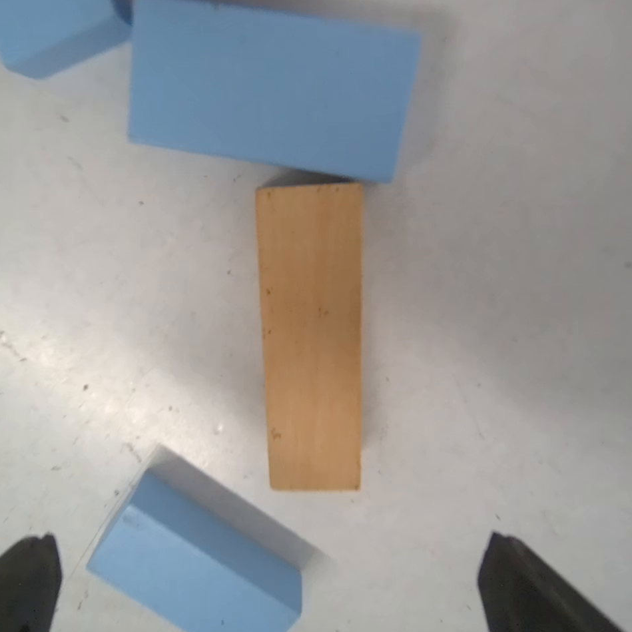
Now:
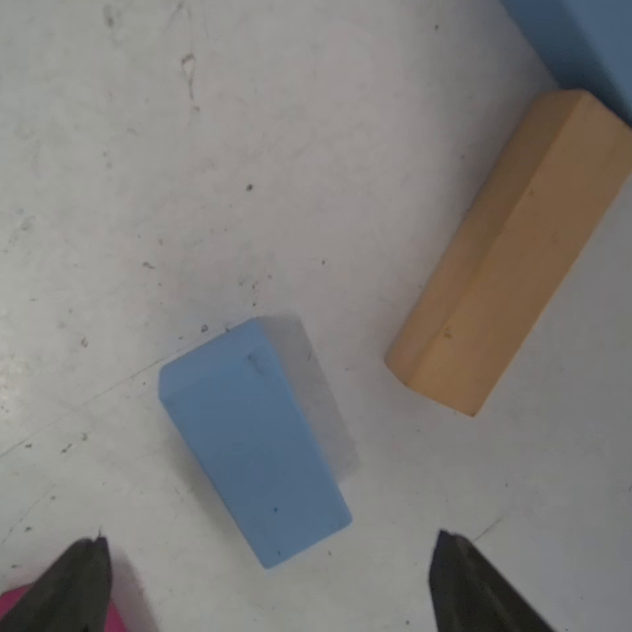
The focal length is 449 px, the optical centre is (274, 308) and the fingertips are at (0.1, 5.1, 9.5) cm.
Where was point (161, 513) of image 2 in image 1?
out of view
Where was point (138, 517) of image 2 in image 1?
out of view
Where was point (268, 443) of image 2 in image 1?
[184, 574]
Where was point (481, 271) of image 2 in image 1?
[272, 370]
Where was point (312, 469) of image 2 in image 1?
[233, 584]
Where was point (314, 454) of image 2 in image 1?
[227, 573]
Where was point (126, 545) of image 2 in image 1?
out of view
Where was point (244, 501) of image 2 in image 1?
[195, 622]
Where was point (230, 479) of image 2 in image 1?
[172, 609]
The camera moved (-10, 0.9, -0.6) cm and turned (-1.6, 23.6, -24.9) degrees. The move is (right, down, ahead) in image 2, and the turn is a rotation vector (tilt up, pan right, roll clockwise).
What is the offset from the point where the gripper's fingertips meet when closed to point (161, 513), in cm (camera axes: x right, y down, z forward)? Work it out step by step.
Same point in image 1: out of view, so can't triangulate
Depth by eye ≈ 12.8 cm
Right of the camera ≈ -3.2 cm
Down from the camera ≈ 5.5 cm
From the fingertips = (right, down, depth) − fingertips = (-3.2, 5.5, 12.8) − (0.1, 5.1, 9.5) = (-3.3, 0.4, 3.3) cm
Between the fingers? no
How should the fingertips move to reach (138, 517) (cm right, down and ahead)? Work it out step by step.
Same point in image 1: out of view, so can't triangulate
Depth by eye ≈ 12.7 cm
Right of the camera ≈ -3.8 cm
Down from the camera ≈ 5.5 cm
From the fingertips = (right, down, depth) − fingertips = (-3.8, 5.5, 12.7) − (0.1, 5.1, 9.5) = (-3.9, 0.4, 3.2) cm
Between the fingers? no
